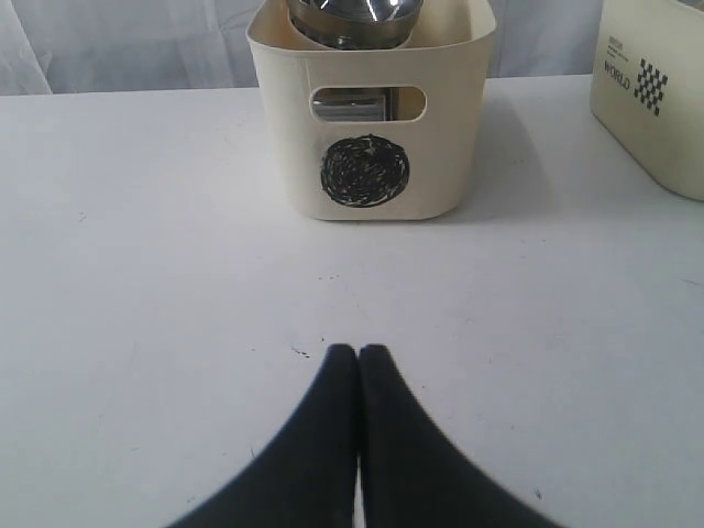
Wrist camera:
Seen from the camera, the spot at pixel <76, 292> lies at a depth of 15.1 in.
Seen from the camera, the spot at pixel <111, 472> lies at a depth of 10.6 in.
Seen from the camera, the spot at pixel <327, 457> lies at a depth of 2.9 in.
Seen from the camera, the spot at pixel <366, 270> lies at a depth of 15.5 in.
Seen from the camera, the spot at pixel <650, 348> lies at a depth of 12.8 in.
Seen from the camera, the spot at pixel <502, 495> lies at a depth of 2.6 in.
